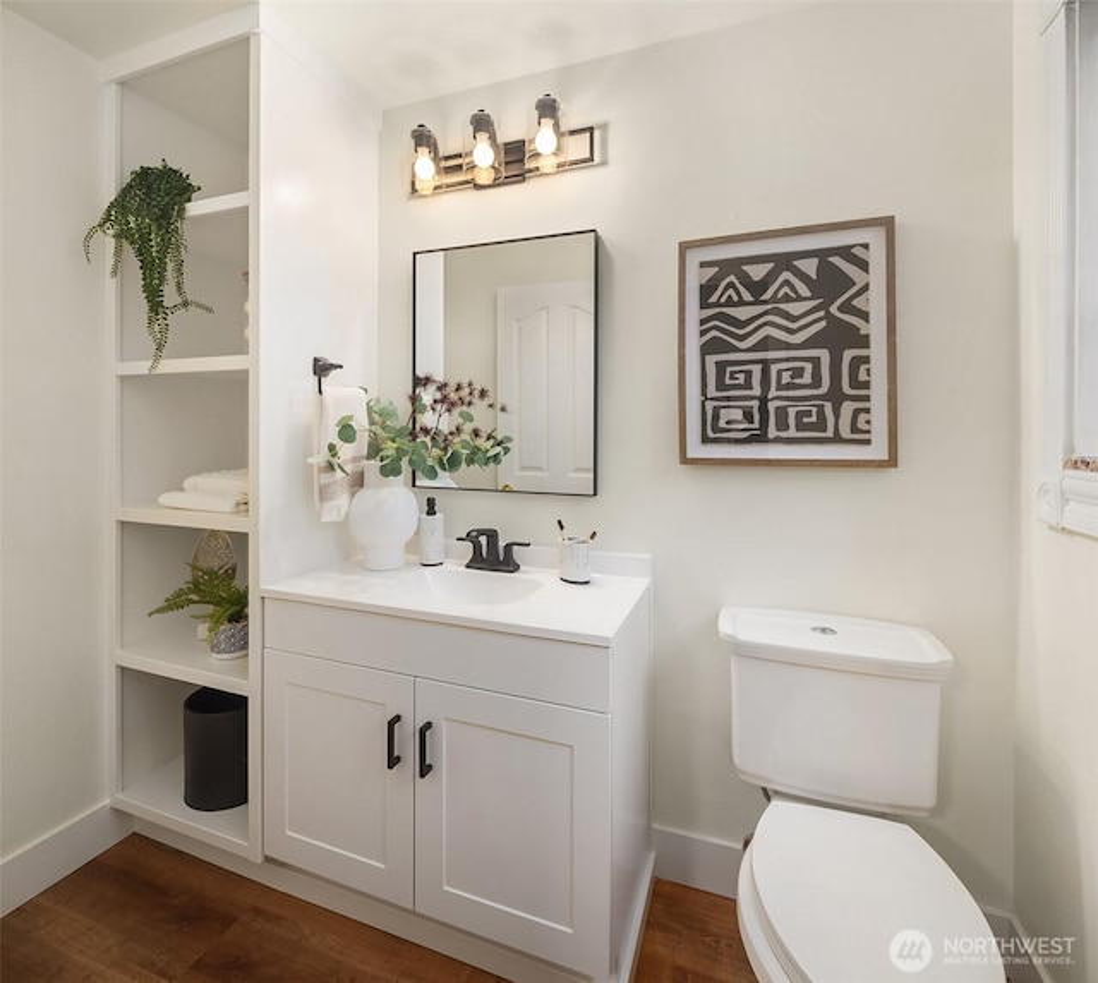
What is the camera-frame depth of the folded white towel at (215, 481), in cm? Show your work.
Opposite edges: (183, 482), (247, 482)
True span across the view ≈ 19.1 cm
Span in the image = 247 - 183 = 64 px
Focal length ≈ 540 px
Distance = focal length · true span / span in the image = 540 · 19.1 / 64 = 161.2 cm
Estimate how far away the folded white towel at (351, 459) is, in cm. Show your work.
Opposite edges: (347, 386), (330, 523)
True span across the view ≈ 40.5 cm
Span in the image = √((347 - 330)² + (523 - 386)²) = 138 px
Distance = focal length · true span / span in the image = 540 · 40.5 / 138 = 158.5 cm
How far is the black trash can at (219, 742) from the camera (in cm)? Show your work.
Opposite edges: (215, 689), (214, 812)
True span across the view ≈ 36.3 cm
Span in the image = √((215 - 214)² + (812 - 689)²) = 123 px
Distance = focal length · true span / span in the image = 540 · 36.3 / 123 = 159.4 cm
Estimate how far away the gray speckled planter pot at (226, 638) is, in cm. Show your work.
Opposite edges: (229, 622), (229, 661)
True span across the view ≈ 11.5 cm
Span in the image = 661 - 622 = 39 px
Distance = focal length · true span / span in the image = 540 · 11.5 / 39 = 159.2 cm
